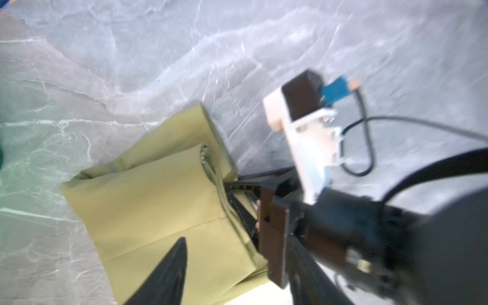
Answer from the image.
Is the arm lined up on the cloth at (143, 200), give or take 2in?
Nope
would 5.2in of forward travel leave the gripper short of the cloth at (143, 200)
Nope
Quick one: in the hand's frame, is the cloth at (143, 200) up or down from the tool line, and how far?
1.8in down
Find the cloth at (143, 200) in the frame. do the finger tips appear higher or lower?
Lower
